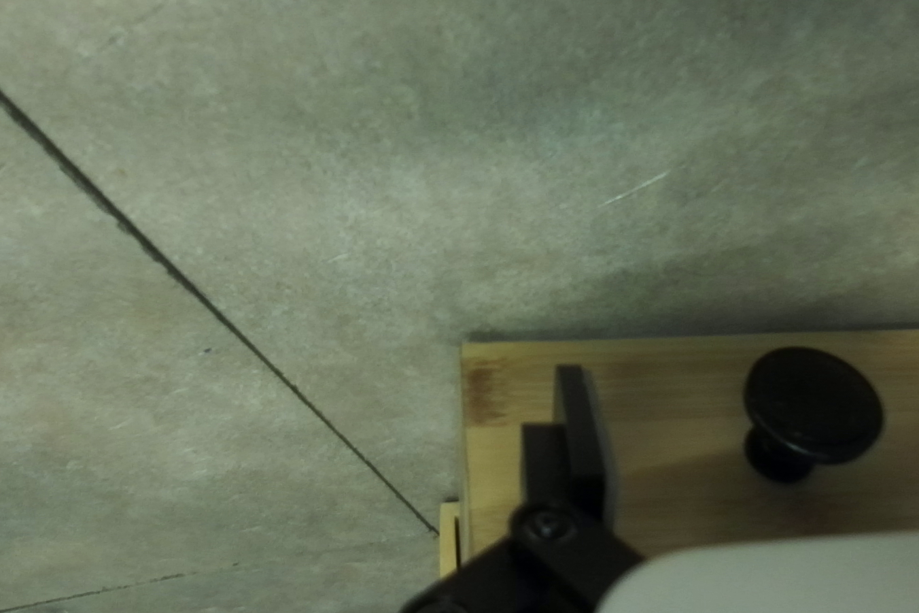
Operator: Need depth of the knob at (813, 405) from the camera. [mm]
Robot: 162
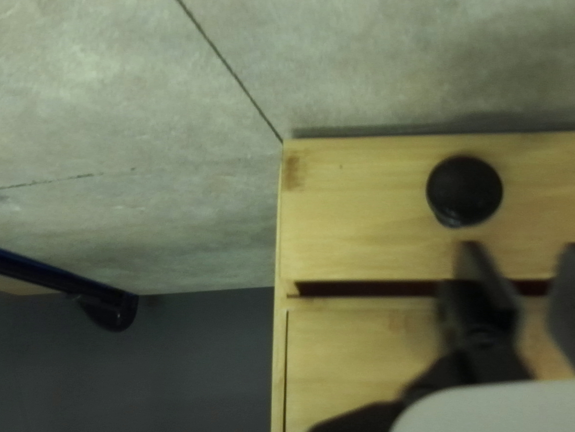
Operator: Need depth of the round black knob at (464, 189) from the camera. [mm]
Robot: 224
